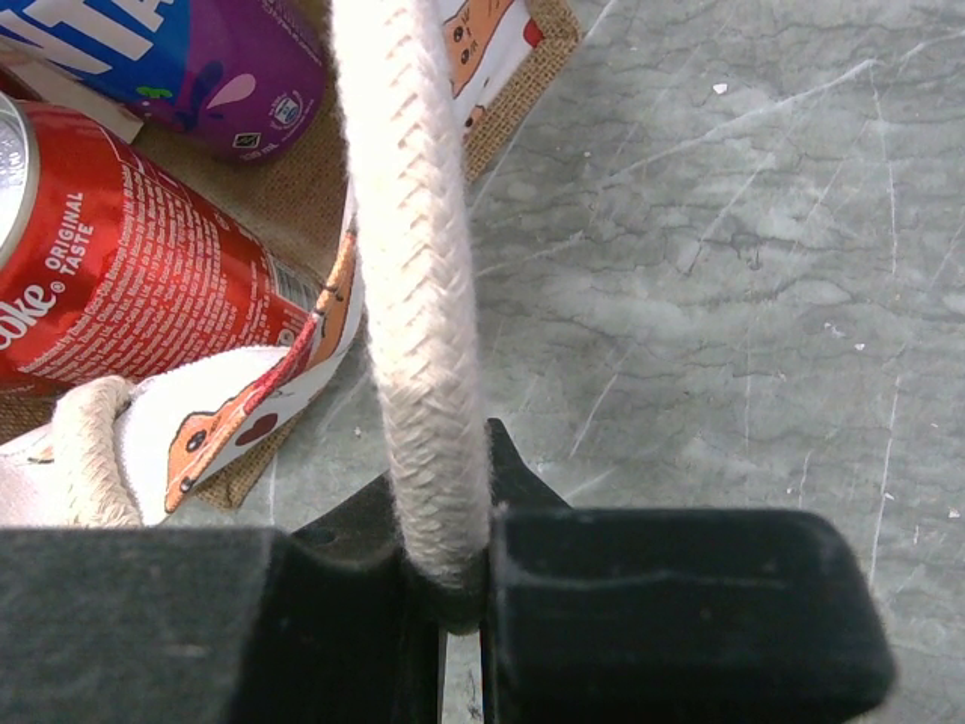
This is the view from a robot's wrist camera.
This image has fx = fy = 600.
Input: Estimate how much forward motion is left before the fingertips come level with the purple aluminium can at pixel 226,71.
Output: 10.4 centimeters
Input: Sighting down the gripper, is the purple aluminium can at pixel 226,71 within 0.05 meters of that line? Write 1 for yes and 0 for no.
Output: 0
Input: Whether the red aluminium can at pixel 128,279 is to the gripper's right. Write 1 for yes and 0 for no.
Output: 0
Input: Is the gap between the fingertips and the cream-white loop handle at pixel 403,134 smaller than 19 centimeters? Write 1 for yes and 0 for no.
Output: 1
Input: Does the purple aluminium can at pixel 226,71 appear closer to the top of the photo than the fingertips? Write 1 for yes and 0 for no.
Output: 1
